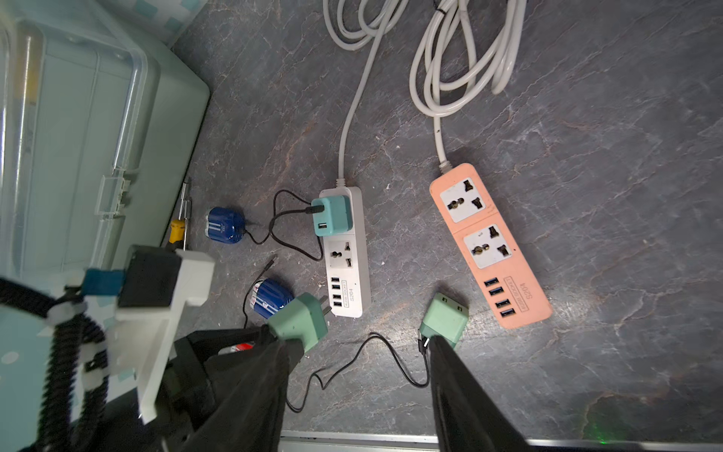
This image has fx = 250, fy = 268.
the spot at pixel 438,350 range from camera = 87 mm
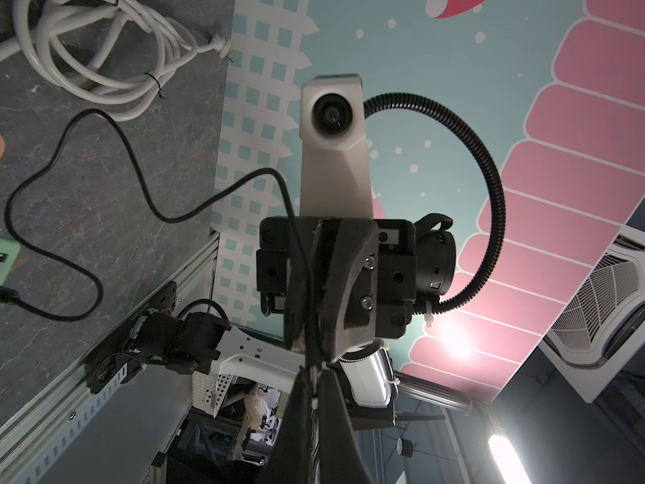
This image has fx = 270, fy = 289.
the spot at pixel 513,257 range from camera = 676 mm
